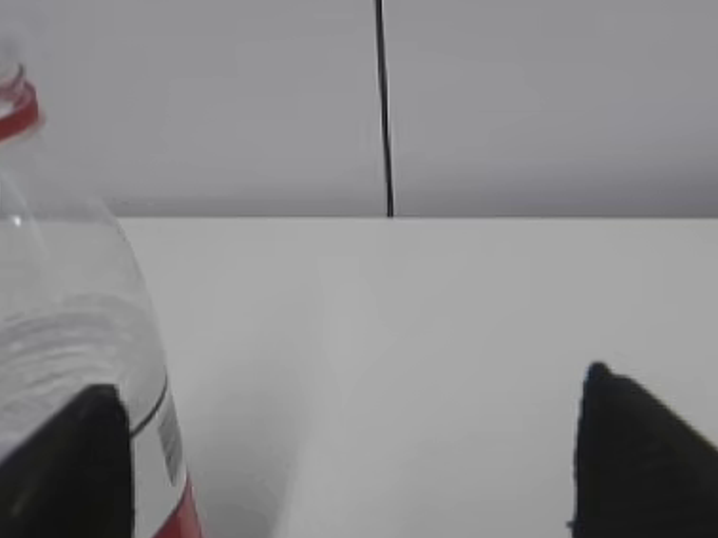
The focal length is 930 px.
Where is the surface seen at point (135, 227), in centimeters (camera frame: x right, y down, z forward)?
(-14.5, -2.7, 60.4)

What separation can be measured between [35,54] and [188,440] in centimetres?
27.6

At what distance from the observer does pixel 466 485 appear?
399 millimetres

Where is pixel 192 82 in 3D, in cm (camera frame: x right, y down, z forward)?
(-10.1, -11.4, 56.6)

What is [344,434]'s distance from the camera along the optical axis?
16.93 inches

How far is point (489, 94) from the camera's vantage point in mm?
551

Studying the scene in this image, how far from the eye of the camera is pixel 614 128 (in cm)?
55.7

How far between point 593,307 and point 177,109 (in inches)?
10.97

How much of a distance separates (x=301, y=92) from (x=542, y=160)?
0.505 feet

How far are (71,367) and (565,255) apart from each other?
355 mm

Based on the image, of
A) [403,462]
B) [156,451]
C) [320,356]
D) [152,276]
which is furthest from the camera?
[152,276]

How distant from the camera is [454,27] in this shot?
1.737 feet

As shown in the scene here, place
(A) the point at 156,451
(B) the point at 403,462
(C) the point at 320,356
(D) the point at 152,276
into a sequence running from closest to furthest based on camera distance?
(A) the point at 156,451
(B) the point at 403,462
(C) the point at 320,356
(D) the point at 152,276

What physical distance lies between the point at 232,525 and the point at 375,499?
0.060 metres

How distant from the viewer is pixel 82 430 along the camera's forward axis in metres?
0.103

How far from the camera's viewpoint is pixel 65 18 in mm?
553

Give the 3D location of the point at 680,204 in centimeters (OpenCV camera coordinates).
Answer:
(20.1, -4.1, 58.3)

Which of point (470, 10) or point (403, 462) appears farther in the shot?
point (470, 10)

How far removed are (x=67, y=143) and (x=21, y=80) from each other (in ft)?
1.301

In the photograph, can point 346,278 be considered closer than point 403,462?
No

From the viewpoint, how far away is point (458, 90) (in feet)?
1.807

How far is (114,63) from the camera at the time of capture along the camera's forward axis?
0.566m

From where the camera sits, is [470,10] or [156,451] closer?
[156,451]
